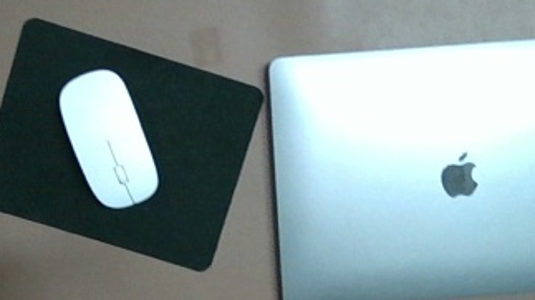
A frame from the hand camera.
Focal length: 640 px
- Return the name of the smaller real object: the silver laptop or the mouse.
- The mouse
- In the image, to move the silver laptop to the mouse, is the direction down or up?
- Up
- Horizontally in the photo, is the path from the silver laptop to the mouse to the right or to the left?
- Left
